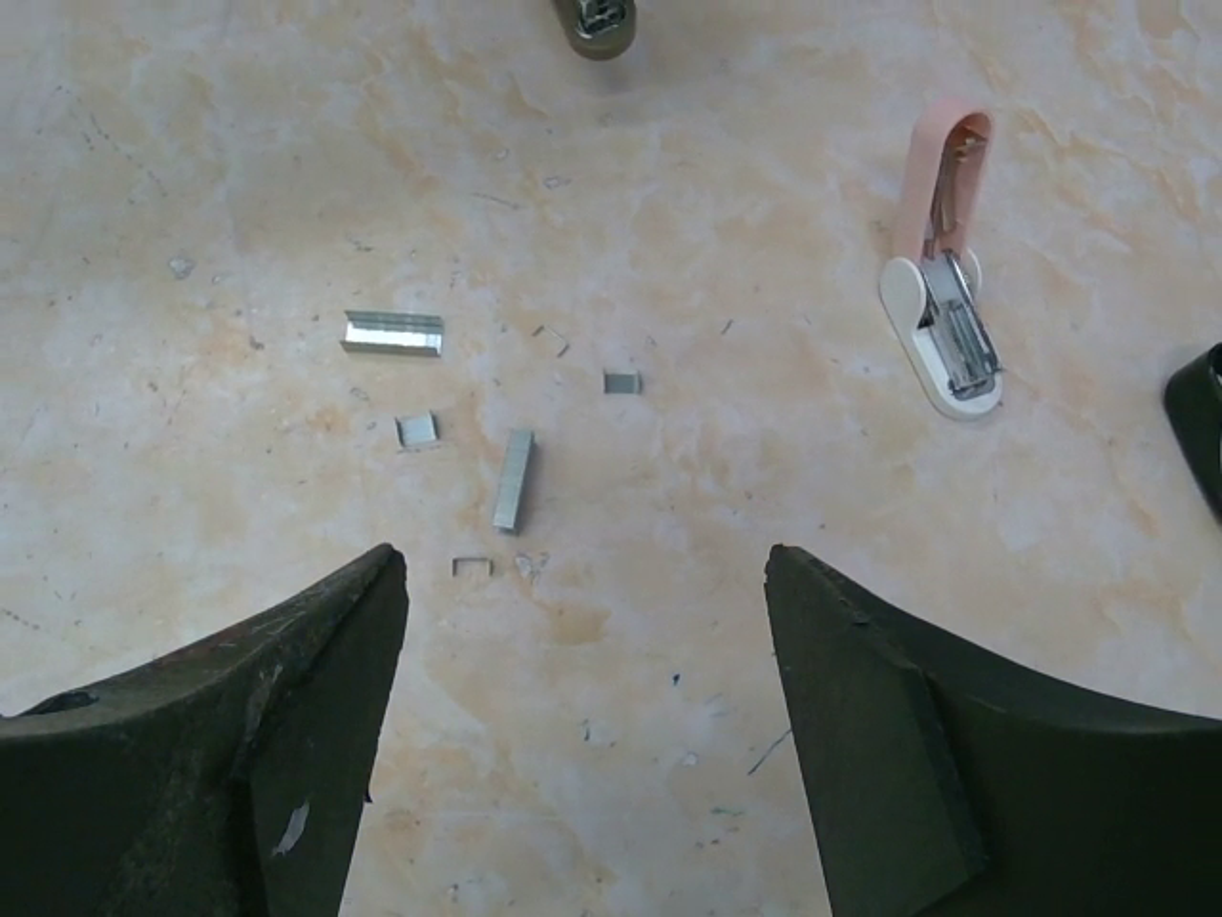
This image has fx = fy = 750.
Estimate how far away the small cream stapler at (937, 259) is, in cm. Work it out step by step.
Actual span ≈ 10.8 cm
Opposite edges: (932, 106), (944, 413)
Span in the image = sqrt((944 - 932)^2 + (413 - 106)^2) = 307 px
Depth = focal length * actual span / span in the image = 750 * 10.8 / 307 = 26.4 cm
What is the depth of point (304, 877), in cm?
9.7
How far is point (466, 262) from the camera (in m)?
0.29
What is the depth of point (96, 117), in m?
0.29
